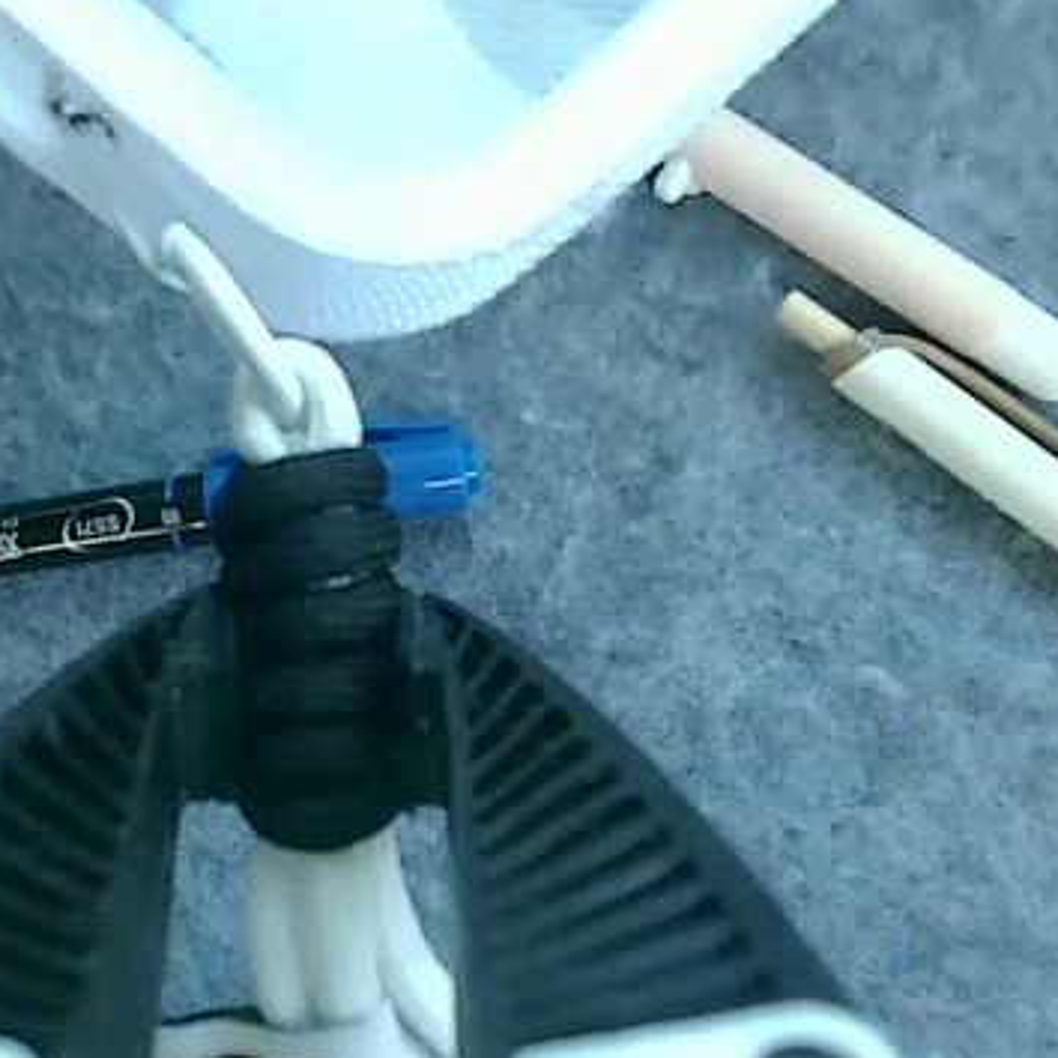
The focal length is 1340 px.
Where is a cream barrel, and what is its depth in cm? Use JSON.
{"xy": [877, 258], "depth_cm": 19.6}
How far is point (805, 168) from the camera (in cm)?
19.9
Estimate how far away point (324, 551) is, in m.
0.122
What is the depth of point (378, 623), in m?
0.122
